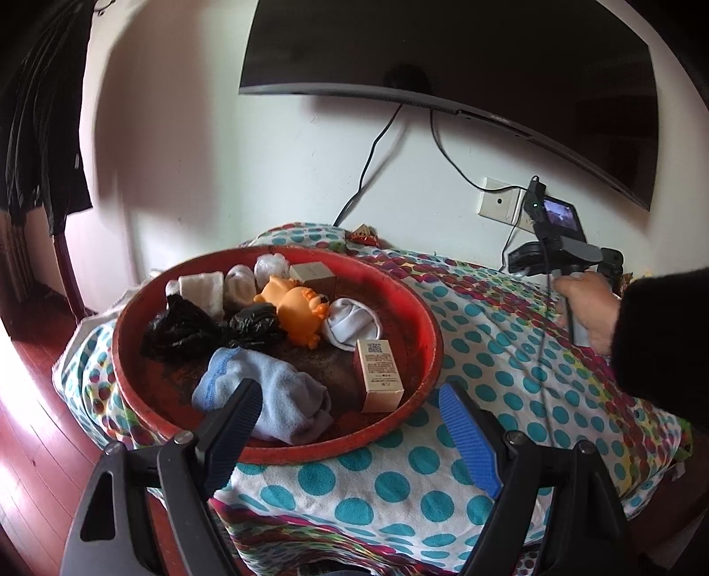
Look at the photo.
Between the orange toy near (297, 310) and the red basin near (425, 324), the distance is 13.2 centimetres.
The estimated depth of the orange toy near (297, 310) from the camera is 25.1 centimetres.
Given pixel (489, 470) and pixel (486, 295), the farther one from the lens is pixel (486, 295).
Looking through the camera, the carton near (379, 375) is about 20.7 centimetres away.
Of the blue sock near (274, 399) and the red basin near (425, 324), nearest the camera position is the blue sock.
